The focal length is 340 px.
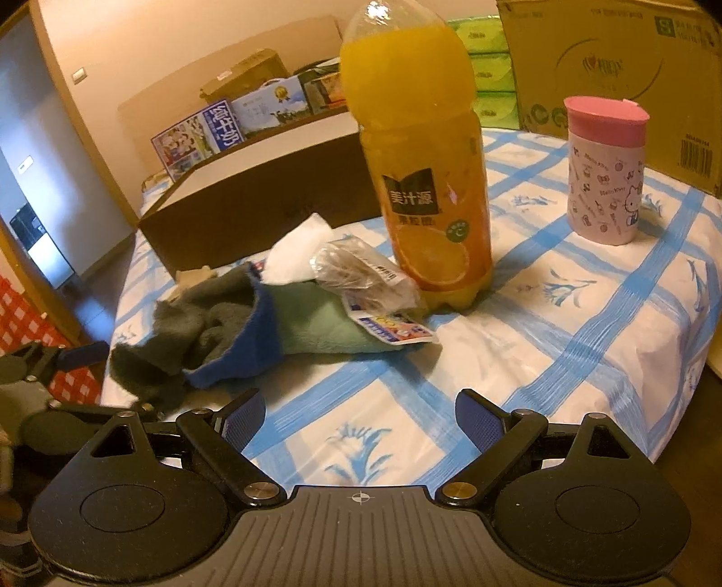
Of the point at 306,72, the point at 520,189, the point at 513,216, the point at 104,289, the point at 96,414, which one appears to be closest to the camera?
the point at 96,414

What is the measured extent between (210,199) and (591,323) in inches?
17.23

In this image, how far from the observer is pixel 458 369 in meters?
0.232

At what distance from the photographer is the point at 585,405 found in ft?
0.581

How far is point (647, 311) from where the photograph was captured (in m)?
0.201

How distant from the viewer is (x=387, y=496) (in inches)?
2.38

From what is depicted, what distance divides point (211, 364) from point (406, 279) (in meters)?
0.159

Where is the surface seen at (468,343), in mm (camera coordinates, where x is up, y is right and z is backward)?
(-24, 81, -246)

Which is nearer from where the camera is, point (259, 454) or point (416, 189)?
point (416, 189)

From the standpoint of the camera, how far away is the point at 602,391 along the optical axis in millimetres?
179

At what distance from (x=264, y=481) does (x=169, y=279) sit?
0.527 m

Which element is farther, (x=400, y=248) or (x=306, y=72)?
(x=306, y=72)

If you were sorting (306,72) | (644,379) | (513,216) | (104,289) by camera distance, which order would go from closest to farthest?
(644,379) → (513,216) → (306,72) → (104,289)

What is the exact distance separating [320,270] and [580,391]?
203mm

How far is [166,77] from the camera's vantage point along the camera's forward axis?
1218 mm

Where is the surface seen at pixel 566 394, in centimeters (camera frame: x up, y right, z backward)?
(-5.5, 13.6, -18.8)

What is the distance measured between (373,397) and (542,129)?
0.581 m

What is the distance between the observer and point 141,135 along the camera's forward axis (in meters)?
1.314

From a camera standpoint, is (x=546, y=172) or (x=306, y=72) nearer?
(x=546, y=172)

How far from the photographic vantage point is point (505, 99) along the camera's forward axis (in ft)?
1.702

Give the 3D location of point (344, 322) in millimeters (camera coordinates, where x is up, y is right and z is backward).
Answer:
(-8, -13, -256)

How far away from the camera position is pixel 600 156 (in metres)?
0.222

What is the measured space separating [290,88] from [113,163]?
1261 millimetres
